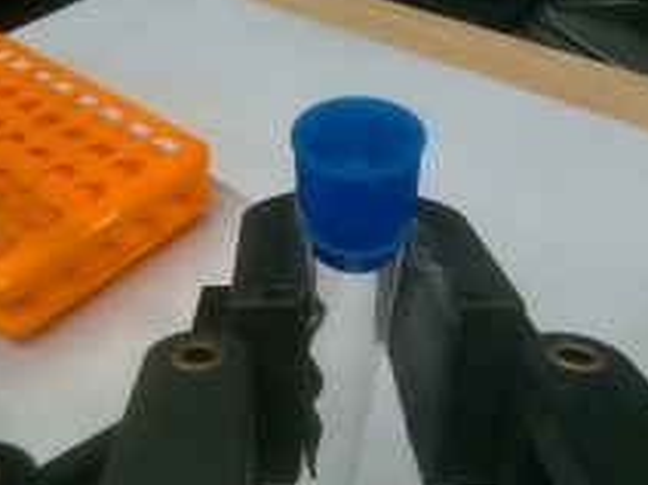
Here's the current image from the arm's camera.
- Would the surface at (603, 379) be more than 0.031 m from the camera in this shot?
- yes
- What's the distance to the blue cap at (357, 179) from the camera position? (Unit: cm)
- 6.5 cm
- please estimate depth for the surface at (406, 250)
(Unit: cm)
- 8.4 cm
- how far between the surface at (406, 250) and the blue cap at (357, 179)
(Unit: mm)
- 21 mm
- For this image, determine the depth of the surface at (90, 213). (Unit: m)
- 0.280 m
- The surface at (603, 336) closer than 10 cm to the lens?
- no
